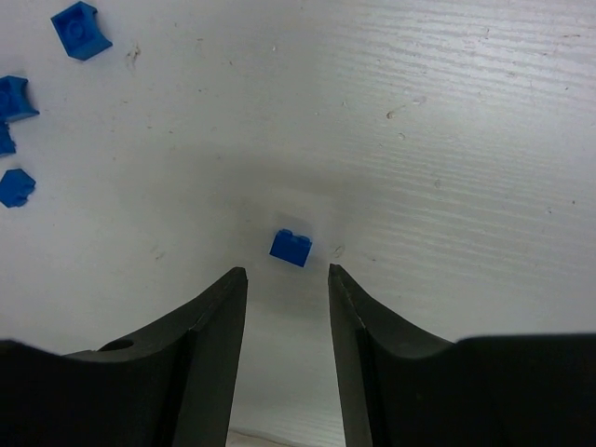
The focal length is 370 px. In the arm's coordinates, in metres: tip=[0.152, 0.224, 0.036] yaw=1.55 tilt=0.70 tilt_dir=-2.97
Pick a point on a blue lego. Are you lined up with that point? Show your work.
Blue lego: pixel (291, 248)
Spot straight below the gripper: (291, 266)
Offset right in the picture: about 0.000 m
Offset up in the picture: about 0.008 m
Picture right, in the arm's axes = (cos(yaw), sin(yaw)) = (cos(1.55), sin(1.55)) = (0.021, 1.000)
Picture up, in the arm's axes = (-sin(yaw), cos(yaw)) = (-1.000, 0.021)
Move = offset right * picture right + offset up * picture up = 0.000 * (0.021, 1.000) + 0.008 * (-1.000, 0.021) = (-0.008, 0.000) m
New position = tip + move = (0.152, 0.224) + (-0.008, 0.000) = (0.144, 0.224) m
Length of the move = sqrt((-0.008)^2 + 0.000^2) = 0.008 m
Lined up (within 0.02 m)? 0.008 < 0.02, so yes
